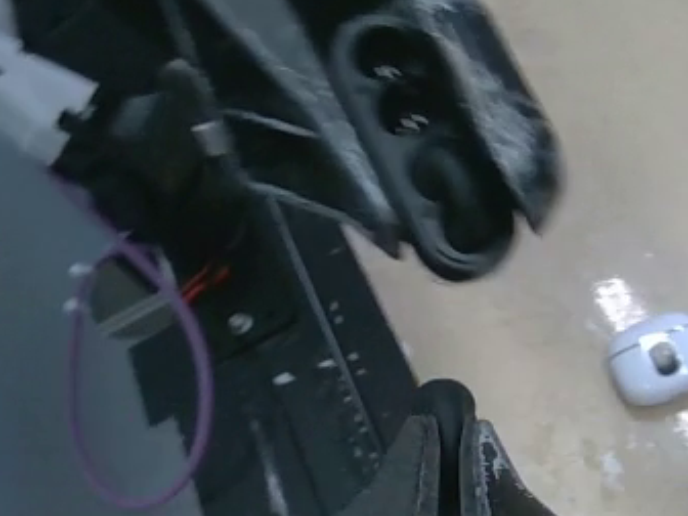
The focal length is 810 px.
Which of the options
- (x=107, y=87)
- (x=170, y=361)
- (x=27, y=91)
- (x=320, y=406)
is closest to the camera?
(x=107, y=87)

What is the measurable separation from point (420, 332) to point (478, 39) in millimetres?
335

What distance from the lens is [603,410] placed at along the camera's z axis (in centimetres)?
42.1

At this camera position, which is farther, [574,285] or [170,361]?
[170,361]

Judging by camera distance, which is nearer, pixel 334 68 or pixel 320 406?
pixel 334 68

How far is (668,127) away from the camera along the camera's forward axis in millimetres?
498

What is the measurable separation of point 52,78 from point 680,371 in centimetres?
35.9

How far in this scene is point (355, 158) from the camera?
0.190 meters

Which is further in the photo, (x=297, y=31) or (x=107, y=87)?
(x=107, y=87)

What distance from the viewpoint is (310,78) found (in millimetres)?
195

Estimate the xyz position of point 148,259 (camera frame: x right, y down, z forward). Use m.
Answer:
(-0.131, 0.002, 0.573)

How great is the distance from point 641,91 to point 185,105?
28.8 cm

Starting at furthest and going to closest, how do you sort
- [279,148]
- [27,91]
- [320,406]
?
[320,406]
[27,91]
[279,148]

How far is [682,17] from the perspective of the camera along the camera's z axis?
0.538m

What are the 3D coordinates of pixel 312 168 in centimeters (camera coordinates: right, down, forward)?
(-0.8, -2.3, 22.2)

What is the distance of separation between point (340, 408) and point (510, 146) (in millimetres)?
340

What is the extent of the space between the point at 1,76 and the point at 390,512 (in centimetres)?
40.9

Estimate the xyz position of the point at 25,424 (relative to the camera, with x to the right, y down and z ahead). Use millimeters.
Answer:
(-214, 114, 571)

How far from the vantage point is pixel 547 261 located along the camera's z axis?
19.00 inches

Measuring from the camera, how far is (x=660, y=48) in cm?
53.3

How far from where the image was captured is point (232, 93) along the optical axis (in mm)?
230

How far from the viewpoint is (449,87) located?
17.7 centimetres

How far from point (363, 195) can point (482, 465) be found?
0.305ft
